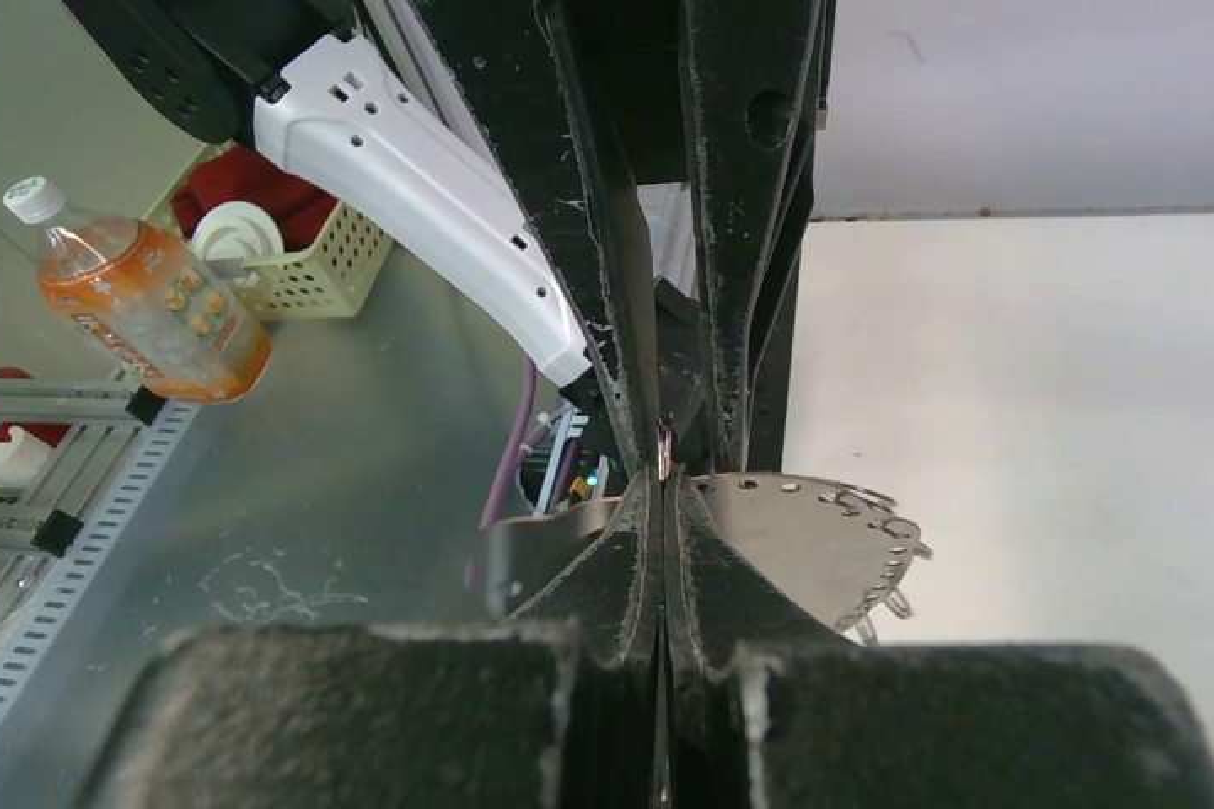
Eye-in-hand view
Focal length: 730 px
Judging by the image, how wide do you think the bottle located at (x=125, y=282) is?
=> Approximately 9.9 cm.
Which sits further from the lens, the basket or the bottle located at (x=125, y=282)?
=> It would be the basket.
